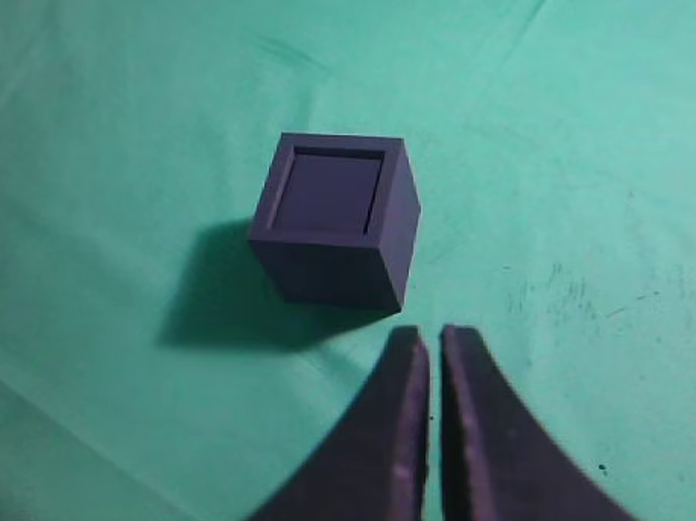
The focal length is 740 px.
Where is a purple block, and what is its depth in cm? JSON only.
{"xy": [333, 228], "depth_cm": 43.4}
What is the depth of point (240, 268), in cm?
51.6
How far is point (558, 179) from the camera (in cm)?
52.9
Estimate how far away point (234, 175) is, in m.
0.567
